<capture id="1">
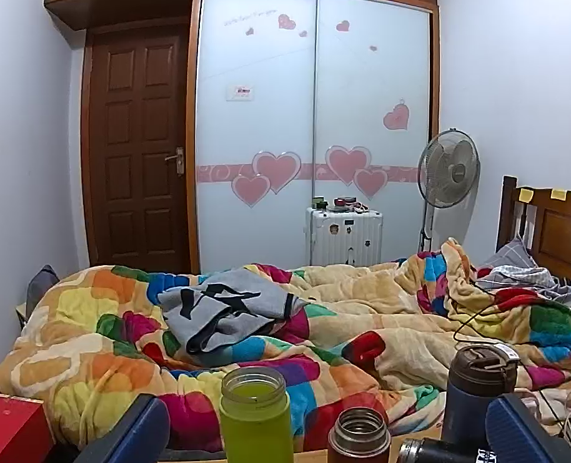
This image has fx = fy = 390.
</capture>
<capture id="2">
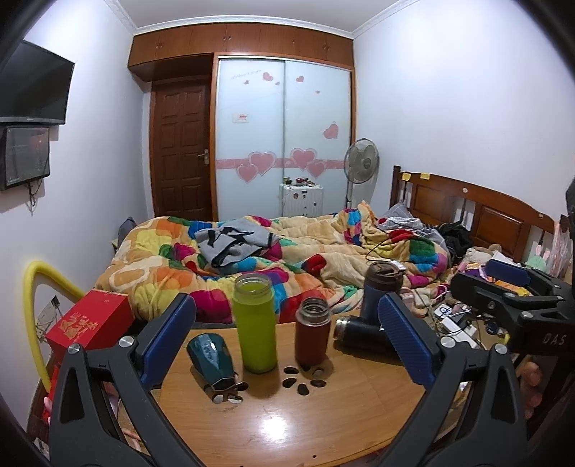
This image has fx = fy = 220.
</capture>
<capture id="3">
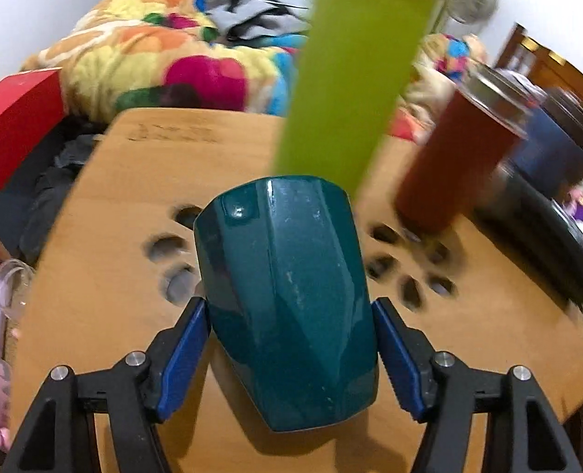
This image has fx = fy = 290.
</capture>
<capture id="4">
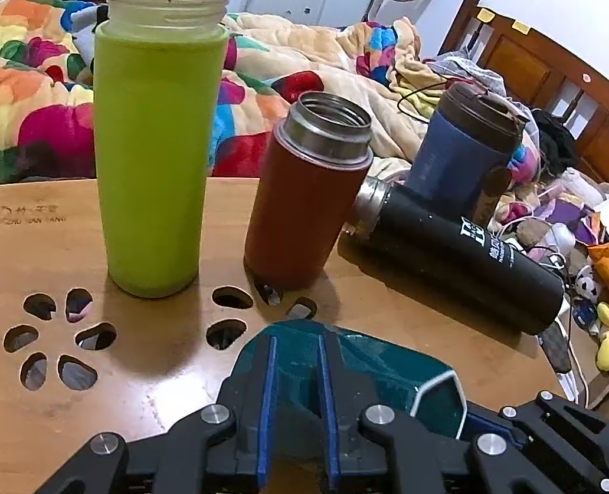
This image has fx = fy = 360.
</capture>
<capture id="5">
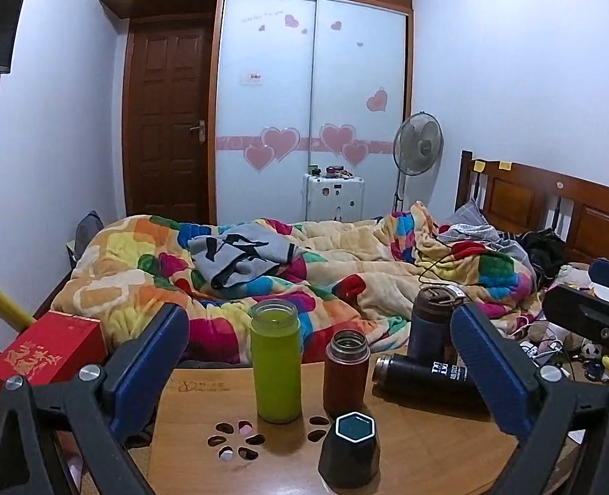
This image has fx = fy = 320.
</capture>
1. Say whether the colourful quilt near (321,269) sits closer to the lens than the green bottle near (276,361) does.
No
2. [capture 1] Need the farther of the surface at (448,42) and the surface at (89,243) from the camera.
The surface at (89,243)
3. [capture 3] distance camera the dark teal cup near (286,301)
Roughly 0.3 ft
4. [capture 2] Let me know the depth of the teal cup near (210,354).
Roughly 1.0 ft
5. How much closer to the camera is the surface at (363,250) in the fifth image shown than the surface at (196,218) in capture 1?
3.5 ft
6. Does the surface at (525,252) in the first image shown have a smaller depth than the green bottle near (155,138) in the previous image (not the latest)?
No
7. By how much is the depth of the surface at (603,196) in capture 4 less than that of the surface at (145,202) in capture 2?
5.4 ft
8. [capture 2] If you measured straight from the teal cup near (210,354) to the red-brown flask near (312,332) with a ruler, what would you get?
Roughly 0.6 ft
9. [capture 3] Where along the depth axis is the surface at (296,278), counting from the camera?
Roughly 0.3 ft
